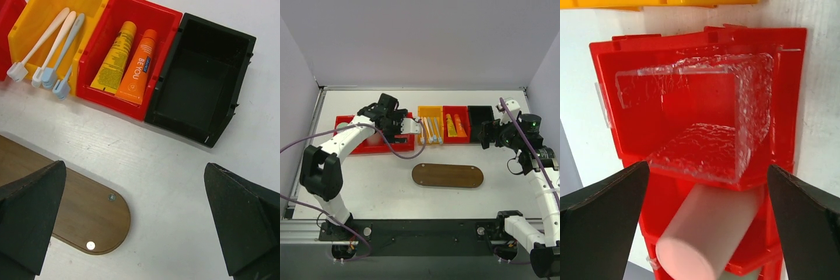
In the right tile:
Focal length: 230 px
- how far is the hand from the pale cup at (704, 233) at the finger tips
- Approximately 6.7 centimetres
